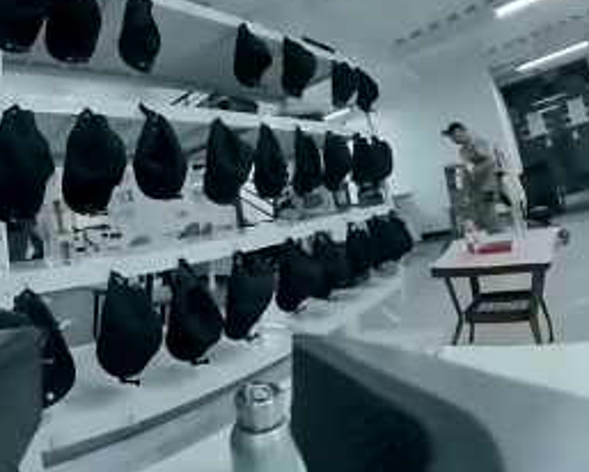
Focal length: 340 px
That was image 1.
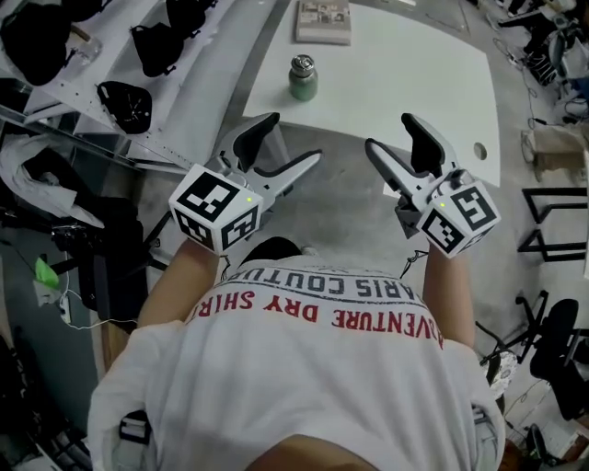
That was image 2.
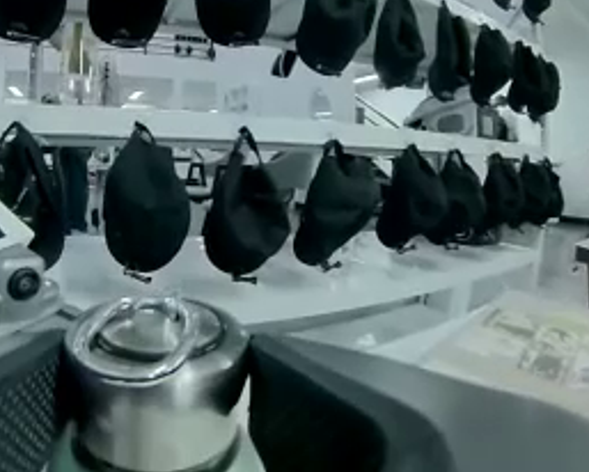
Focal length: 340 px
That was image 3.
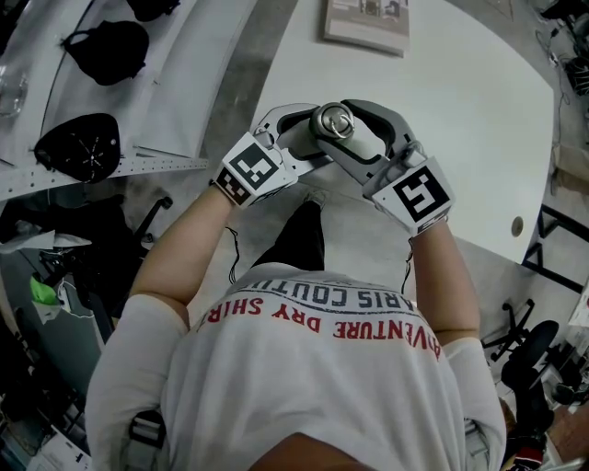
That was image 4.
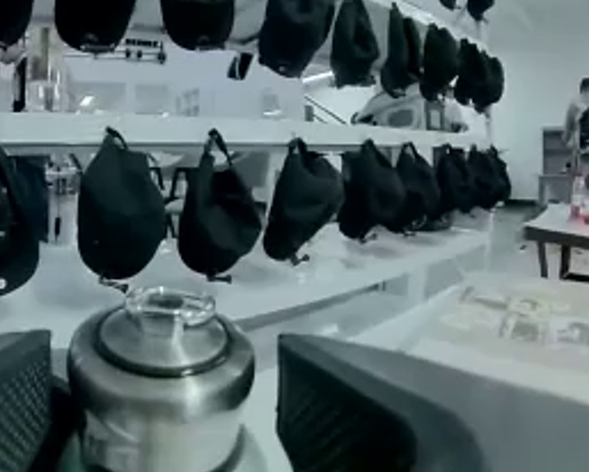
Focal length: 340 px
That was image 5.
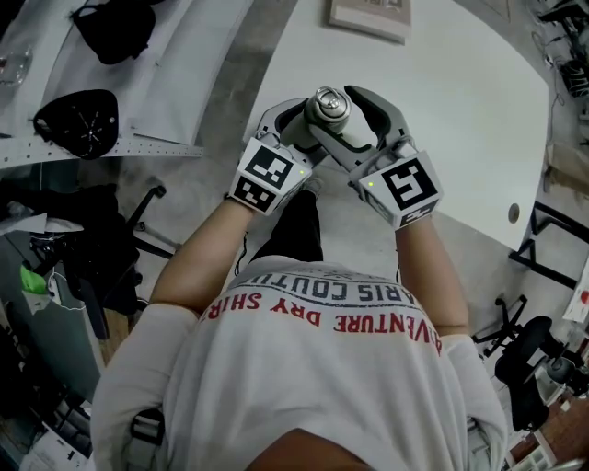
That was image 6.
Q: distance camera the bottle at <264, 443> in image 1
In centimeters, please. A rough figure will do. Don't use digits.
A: thirty-six centimetres
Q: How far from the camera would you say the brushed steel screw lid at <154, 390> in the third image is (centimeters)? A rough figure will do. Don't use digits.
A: nine centimetres
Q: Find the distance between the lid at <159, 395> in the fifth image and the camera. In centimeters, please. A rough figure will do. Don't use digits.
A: eight centimetres
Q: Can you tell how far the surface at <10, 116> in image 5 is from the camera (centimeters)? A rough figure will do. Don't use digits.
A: thirty-eight centimetres
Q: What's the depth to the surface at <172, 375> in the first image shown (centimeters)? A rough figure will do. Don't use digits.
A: ninety-four centimetres
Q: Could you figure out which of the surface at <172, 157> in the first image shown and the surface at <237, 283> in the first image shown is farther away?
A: the surface at <237, 283> in the first image shown
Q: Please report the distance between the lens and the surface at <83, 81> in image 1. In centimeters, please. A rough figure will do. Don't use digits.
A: one hundred twenty-four centimetres
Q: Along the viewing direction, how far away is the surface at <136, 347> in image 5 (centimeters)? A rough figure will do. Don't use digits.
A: eight centimetres
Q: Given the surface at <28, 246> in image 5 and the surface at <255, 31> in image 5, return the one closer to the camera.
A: the surface at <28, 246> in image 5
